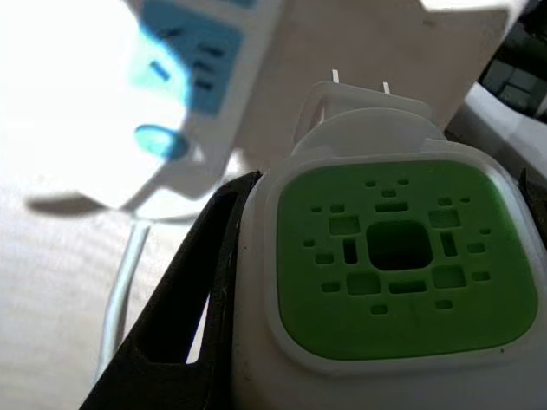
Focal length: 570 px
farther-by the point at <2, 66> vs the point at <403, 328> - 168 millimetres
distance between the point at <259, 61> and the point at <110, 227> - 113 millimetres
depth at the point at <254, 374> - 75 millimetres
